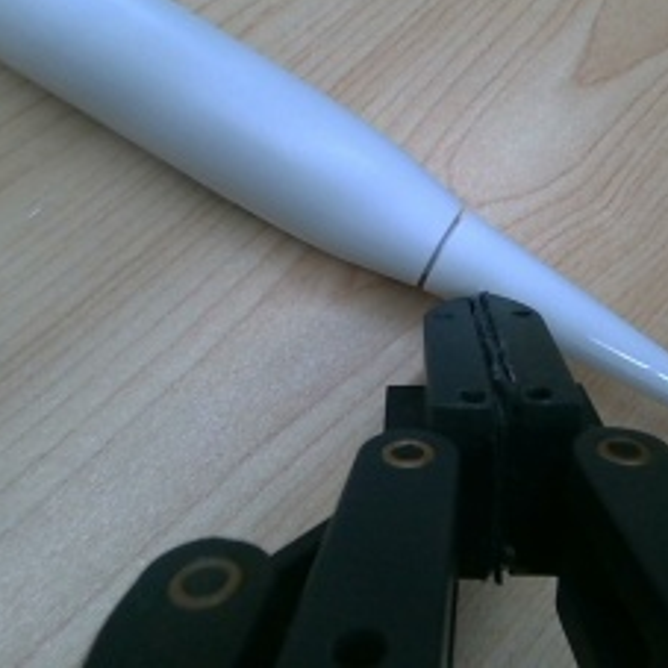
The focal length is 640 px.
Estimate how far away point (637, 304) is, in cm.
12.8
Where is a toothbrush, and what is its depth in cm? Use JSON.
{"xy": [107, 42], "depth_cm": 10.6}
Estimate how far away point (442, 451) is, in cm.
7.2
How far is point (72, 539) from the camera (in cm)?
10.1
